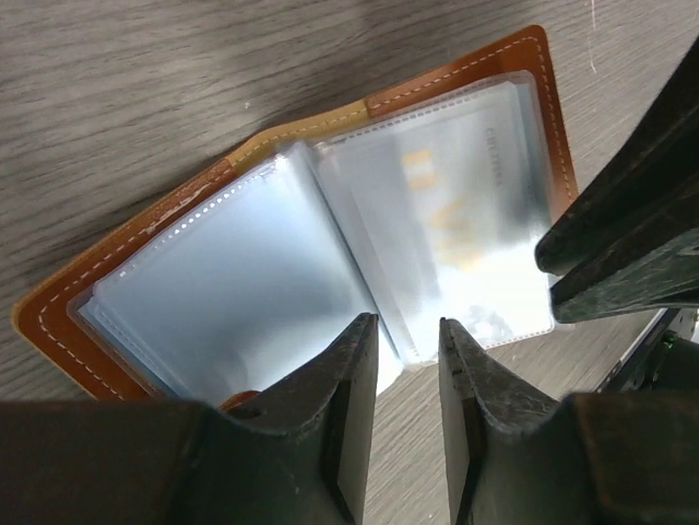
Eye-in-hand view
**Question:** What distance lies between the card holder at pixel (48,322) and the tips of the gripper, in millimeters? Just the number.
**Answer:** 91

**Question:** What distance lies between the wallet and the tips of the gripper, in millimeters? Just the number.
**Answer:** 40

